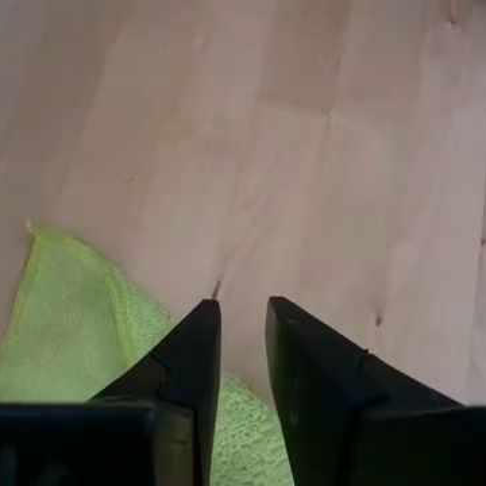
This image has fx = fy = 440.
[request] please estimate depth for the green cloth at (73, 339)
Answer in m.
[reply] 0.23
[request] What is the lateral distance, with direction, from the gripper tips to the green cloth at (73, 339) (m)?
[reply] left: 0.07
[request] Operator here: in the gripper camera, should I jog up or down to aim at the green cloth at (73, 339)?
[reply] down
